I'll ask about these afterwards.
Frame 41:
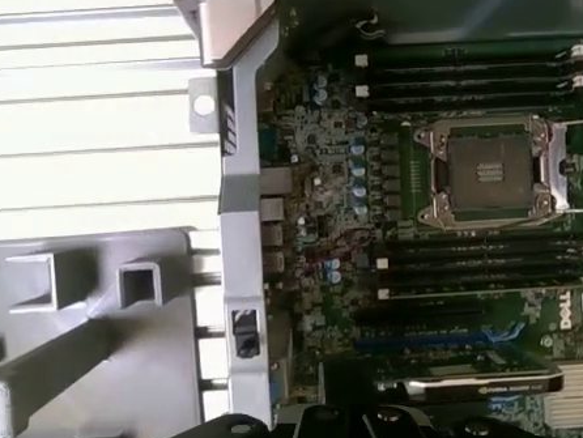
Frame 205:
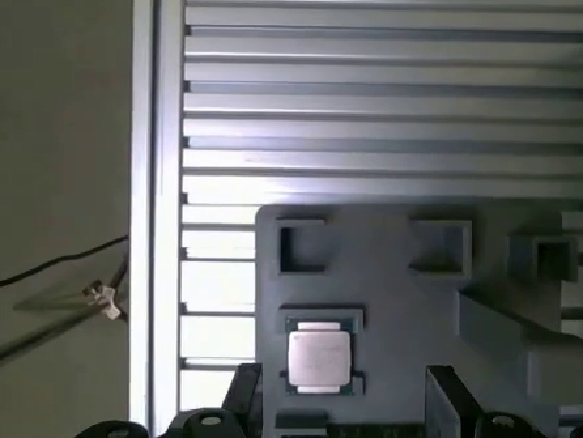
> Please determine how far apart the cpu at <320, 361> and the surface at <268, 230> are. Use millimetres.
97 mm
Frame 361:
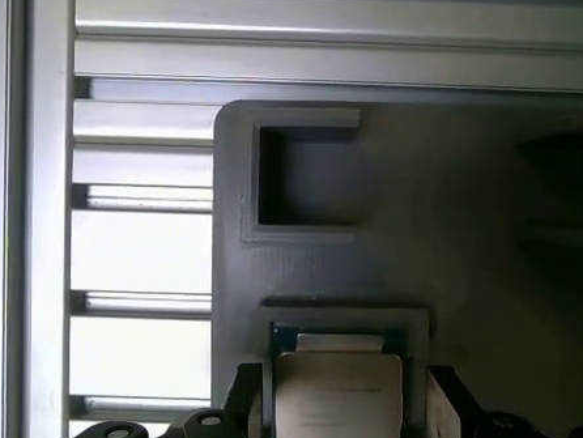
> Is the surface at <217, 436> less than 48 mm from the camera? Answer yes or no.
no
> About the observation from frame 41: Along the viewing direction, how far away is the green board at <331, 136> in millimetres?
355 mm
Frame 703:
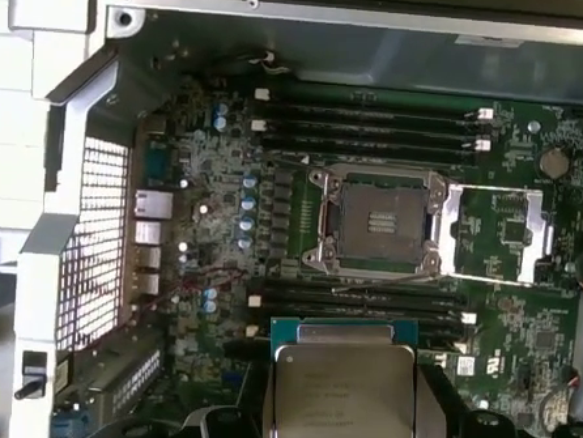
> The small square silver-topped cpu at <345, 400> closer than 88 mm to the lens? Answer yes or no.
no
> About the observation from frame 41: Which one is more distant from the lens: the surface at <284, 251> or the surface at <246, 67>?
the surface at <284, 251>
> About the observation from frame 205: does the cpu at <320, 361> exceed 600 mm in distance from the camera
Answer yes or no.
no
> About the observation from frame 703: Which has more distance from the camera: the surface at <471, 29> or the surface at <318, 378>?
the surface at <471, 29>
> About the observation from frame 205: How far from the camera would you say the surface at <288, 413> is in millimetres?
365 mm
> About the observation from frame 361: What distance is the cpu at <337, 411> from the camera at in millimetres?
171 mm
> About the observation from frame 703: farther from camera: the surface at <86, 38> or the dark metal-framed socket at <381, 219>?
the dark metal-framed socket at <381, 219>
